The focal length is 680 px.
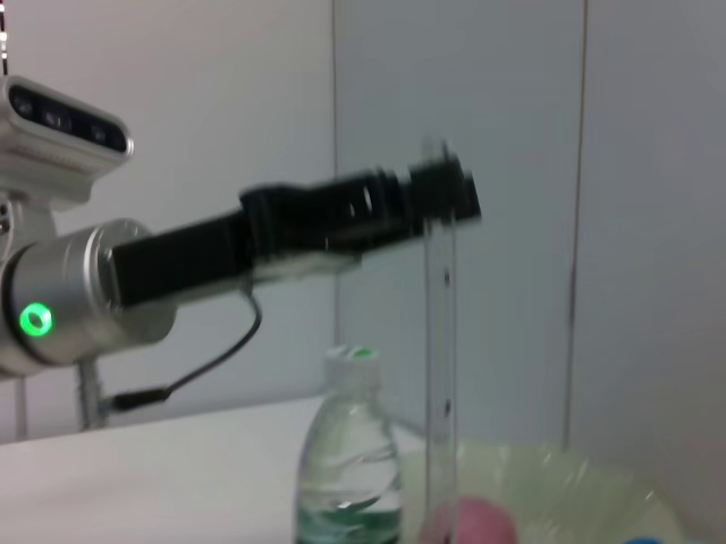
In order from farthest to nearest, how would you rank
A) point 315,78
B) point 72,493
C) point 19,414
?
1. point 315,78
2. point 19,414
3. point 72,493

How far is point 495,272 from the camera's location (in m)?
0.661

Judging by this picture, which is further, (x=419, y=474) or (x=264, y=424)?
(x=264, y=424)

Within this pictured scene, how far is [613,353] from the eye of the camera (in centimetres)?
55.4

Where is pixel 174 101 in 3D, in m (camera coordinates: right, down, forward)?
(-0.223, -0.195, 0.785)

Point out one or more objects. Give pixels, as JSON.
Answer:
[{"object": "peach", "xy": [482, 528]}]

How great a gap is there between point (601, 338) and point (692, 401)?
0.086 meters

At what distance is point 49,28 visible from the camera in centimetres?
71.3

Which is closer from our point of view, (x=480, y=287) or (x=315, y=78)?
(x=480, y=287)

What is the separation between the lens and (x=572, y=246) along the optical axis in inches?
22.85

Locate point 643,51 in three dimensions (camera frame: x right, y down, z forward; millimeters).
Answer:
(201, -164, 512)

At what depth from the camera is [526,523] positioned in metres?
0.550

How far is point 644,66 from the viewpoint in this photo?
0.512m

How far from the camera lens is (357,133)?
0.847 meters

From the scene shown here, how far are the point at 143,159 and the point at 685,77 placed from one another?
558mm

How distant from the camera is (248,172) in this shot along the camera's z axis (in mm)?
840

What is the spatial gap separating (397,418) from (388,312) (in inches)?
5.00

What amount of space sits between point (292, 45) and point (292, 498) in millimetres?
532
